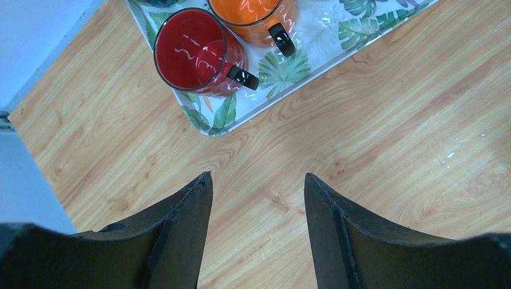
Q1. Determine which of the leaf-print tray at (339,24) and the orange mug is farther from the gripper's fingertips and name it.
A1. leaf-print tray

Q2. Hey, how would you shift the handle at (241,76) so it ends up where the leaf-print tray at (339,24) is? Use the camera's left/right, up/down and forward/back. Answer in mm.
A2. 116 right, then 75 up, then 39 forward

